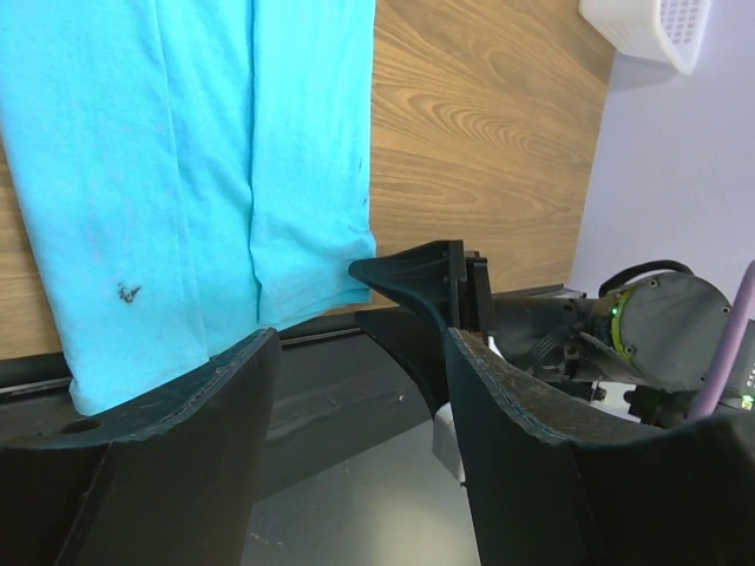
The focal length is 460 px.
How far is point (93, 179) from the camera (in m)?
0.231
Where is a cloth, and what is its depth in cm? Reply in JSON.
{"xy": [135, 103], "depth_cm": 23.7}
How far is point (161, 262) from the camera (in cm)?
26.7
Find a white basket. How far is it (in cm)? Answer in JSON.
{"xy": [658, 30], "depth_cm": 53.1}
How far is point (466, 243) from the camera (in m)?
0.512
